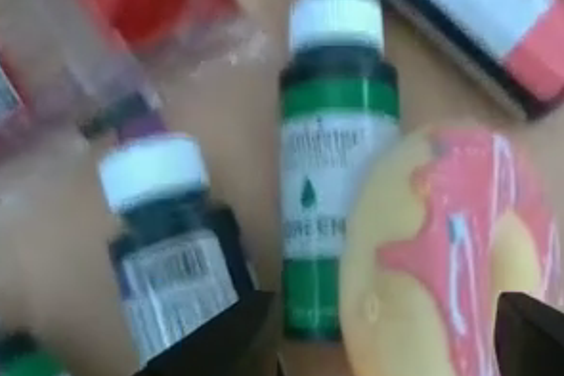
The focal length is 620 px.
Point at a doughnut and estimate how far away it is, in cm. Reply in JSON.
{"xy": [454, 292], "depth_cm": 14.0}
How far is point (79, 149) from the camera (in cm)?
16.6
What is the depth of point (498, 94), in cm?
19.6
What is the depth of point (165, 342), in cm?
15.1
